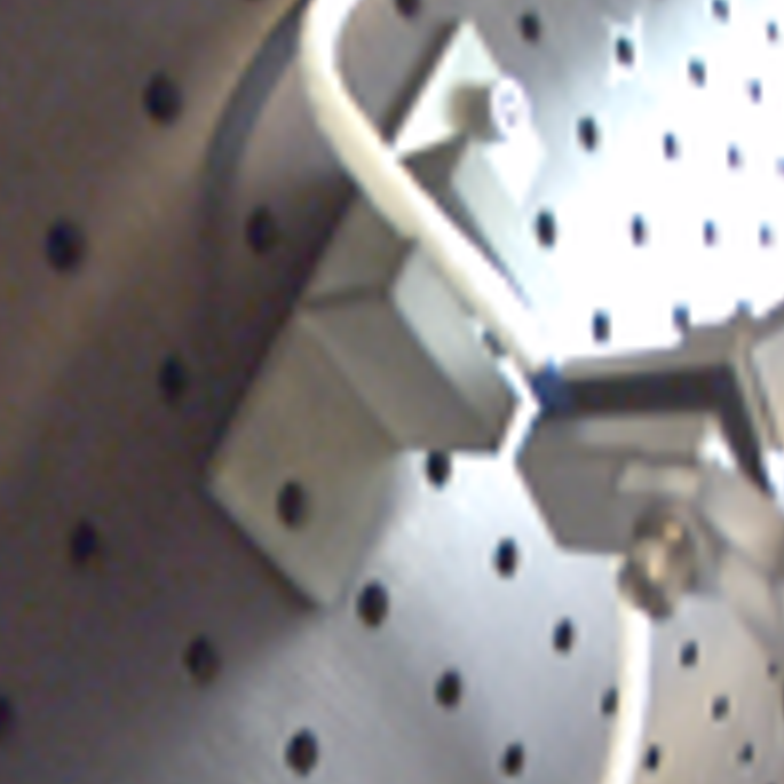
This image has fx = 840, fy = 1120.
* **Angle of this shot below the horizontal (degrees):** 53
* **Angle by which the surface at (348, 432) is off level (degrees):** 0
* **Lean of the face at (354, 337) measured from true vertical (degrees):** 2
